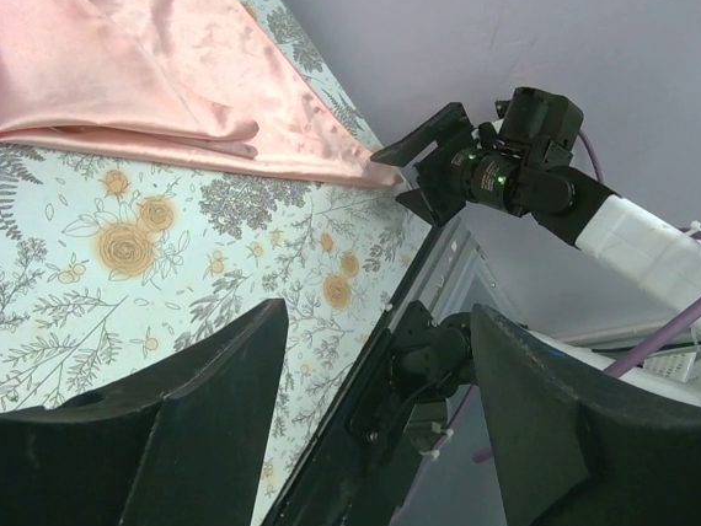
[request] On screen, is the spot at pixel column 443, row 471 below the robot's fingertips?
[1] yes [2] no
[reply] [1]
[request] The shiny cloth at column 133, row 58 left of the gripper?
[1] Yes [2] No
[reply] [1]
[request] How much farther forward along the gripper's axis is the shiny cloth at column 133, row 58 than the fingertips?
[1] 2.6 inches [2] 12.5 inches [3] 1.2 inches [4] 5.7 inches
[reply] [2]
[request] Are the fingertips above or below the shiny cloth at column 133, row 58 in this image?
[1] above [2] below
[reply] [2]
